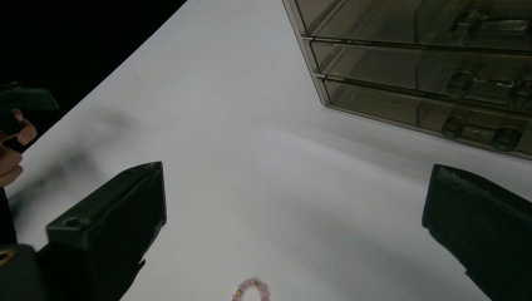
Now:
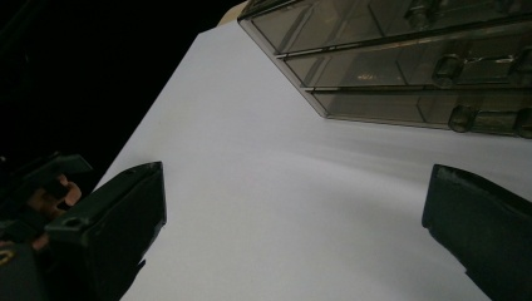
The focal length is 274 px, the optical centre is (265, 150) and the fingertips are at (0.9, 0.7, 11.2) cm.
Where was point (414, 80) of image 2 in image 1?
[424, 87]
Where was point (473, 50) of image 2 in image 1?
[482, 71]
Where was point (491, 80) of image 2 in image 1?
[491, 99]
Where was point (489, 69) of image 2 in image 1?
[493, 89]
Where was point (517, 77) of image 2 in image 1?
[514, 99]
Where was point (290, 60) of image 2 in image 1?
[315, 44]
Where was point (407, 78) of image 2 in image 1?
[419, 84]
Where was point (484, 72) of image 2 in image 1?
[489, 90]
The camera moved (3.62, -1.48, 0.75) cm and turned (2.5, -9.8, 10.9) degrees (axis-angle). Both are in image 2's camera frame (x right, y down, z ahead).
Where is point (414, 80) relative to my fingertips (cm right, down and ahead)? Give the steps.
Same point in image 1: (424, 87)
Lens distortion: small
With the camera's turn undone = (424, 87) rotated by (-2.5, 9.8, -10.9) degrees = (475, 56)
Disparity in x = 475 − 414 = 61 px
Pixels from centre = 475 − 265 = 210 px
Depth = (focal length × move right − pixels from centre × move ahead) / disparity = (274 × 3.62 − 210 × 0.75) / 61 = (991.88 − 157.5) / 61 = 834.38 / 61 = 13.7 cm
Right of the camera = (x − centre x) × depth / focal length = (414 − 265) × 13.7 / 274 = 7.5 cm
Down from the camera = (y − centre y) × depth / focal length = (80 − 150) × 13.7 / 274 = -3.5 cm
From the fingertips = (right, down, depth) − fingertips = (7.5, -3.5, 13.7) − (0.9, 0.7, 11.2) = (6.6, -4.2, 2.5) cm
Between the fingers? no
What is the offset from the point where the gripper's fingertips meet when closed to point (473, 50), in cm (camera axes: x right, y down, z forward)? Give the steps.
Same point in image 1: (482, 71)
Lens distortion: small
With the camera's turn undone = (482, 71) rotated by (-2.5, 9.8, -10.9) degrees = (544, 22)
Disparity in x = 544 − 473 = 71 px
Pixels from centre = 544 − 265 = 279 px
Depth = (focal length × move right − pixels from centre × move ahead) / disparity = (274 × 3.62 − 279 × 0.75) / 71 = (991.88 − 209.25) / 71 = 782.63 / 71 = 11.0 cm
Right of the camera ≈ 8.5 cm
Down from the camera ≈ -4.1 cm
From the fingertips = (right, down, depth) − fingertips = (8.5, -4.1, 11.0) − (0.9, 0.7, 11.2) = (7.6, -4.8, -0.2) cm
Between the fingers? no
